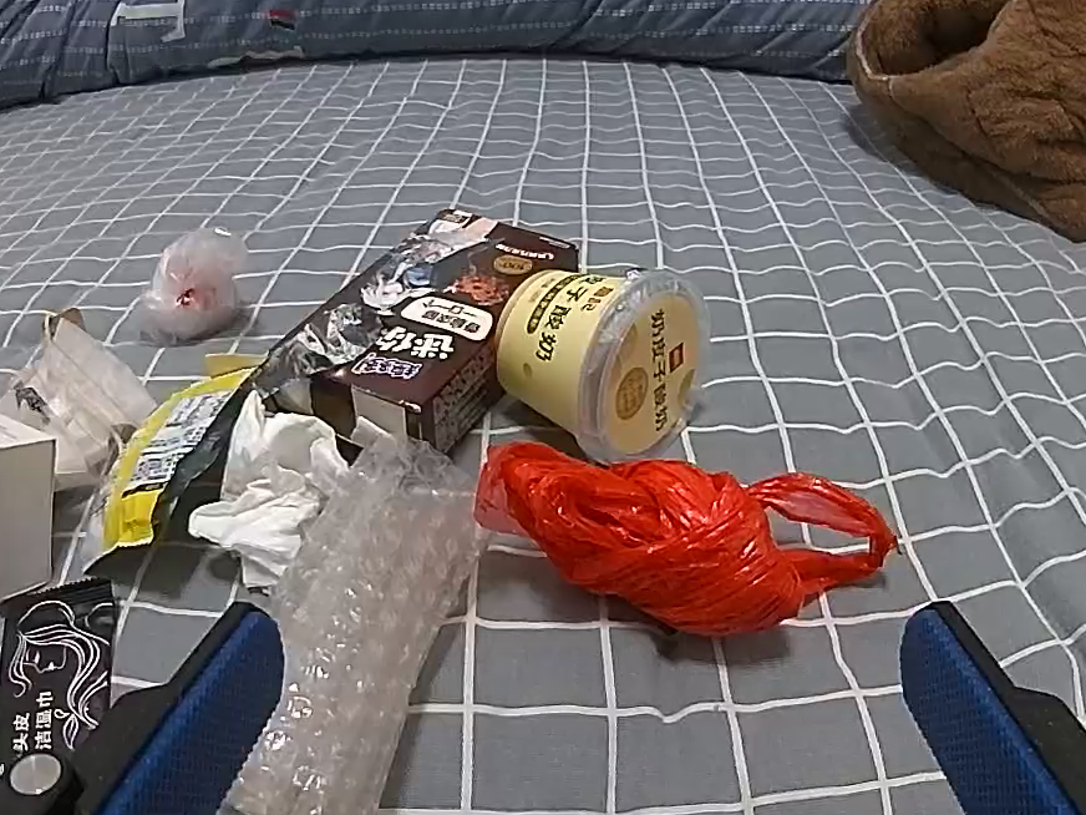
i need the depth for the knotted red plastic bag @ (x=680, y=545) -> 25 cm.
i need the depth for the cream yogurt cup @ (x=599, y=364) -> 30 cm.
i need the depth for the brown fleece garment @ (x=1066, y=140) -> 54 cm.
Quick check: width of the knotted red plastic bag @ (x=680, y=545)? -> 6 cm.
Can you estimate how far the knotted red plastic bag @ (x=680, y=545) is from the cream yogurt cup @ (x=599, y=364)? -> 9 cm.
